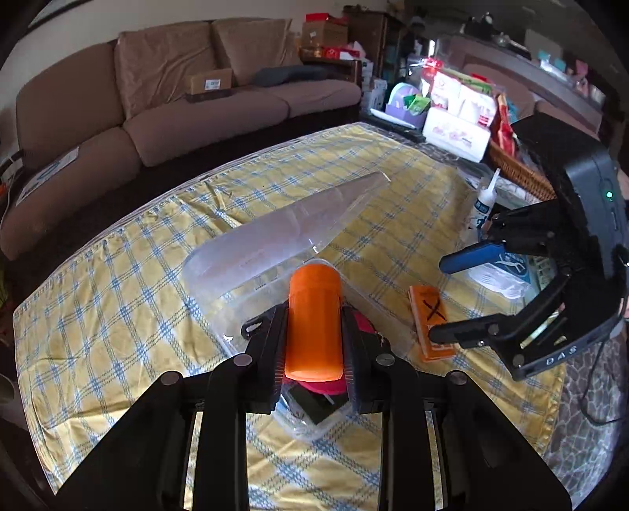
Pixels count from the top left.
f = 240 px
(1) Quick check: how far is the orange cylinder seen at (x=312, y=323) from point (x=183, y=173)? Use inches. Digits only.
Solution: 32.0
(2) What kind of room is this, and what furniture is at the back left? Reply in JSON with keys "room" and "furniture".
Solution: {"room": "living room", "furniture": "sofa"}
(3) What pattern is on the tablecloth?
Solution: The tablecloth has a plaid pattern of crossing lines.
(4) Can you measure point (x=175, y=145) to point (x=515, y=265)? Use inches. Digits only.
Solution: 34.4
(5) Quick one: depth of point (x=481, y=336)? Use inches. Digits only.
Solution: 4.5
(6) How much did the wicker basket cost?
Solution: I can't tell from the photo what the basket cost.
